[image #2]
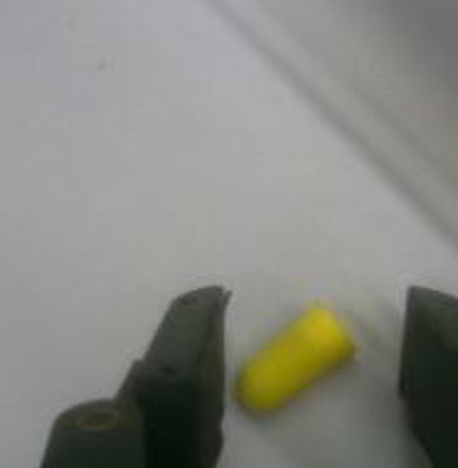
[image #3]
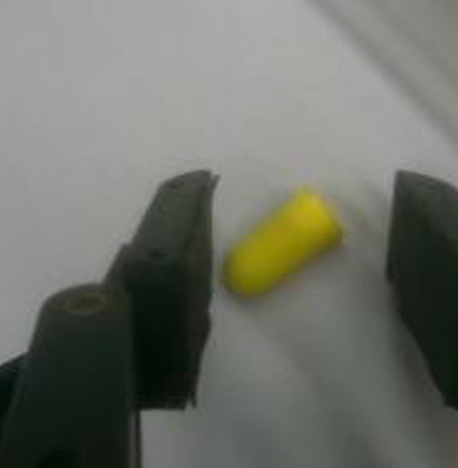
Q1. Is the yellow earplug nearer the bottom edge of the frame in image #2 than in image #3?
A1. yes

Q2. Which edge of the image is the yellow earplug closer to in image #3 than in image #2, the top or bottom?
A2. top

